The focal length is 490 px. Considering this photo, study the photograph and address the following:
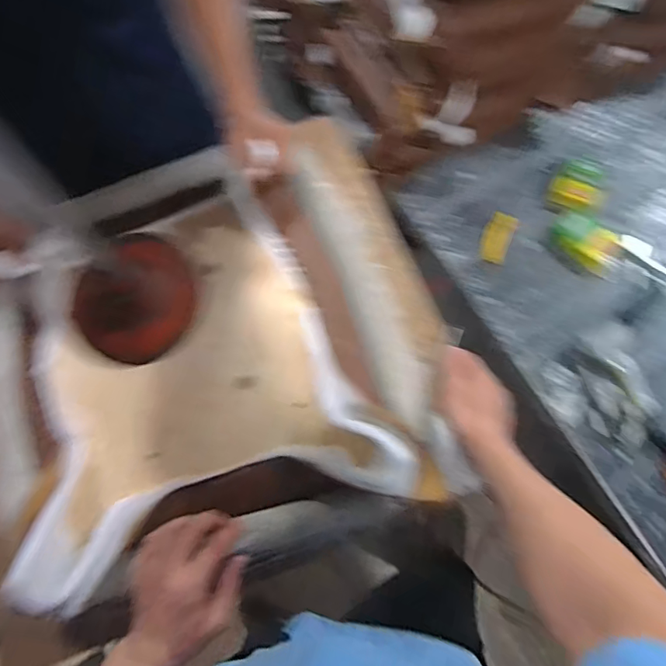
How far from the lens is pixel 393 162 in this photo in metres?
1.05

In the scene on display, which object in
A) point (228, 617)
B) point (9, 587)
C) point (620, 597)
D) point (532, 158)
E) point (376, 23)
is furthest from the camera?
point (532, 158)

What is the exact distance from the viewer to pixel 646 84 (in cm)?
129.7

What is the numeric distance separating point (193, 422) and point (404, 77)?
0.76 metres

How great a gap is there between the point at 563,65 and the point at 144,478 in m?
1.17

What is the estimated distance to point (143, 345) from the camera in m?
0.49

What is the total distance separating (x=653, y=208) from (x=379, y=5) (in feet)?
2.39

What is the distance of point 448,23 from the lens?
0.85 m

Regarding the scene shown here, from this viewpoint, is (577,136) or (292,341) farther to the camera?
(577,136)

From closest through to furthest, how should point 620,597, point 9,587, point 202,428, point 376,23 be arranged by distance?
point 620,597, point 9,587, point 202,428, point 376,23

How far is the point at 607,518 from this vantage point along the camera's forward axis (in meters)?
0.95

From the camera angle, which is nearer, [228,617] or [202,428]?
[228,617]

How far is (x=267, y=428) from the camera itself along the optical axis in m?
0.63

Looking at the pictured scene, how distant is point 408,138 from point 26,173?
2.315 feet

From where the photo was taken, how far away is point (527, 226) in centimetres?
105.7

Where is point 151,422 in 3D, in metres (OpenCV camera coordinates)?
(-0.233, 0.114, 0.617)

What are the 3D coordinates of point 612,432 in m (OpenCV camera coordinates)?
(0.502, 0.178, 0.928)

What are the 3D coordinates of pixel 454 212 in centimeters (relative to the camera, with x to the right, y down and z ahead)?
(26.7, -27.1, 110.0)

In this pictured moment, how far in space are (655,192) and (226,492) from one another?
1.10 meters

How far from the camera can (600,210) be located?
104.8 cm

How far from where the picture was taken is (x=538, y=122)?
3.851 feet

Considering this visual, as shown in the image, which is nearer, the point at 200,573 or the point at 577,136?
the point at 200,573

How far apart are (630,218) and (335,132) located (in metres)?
0.71
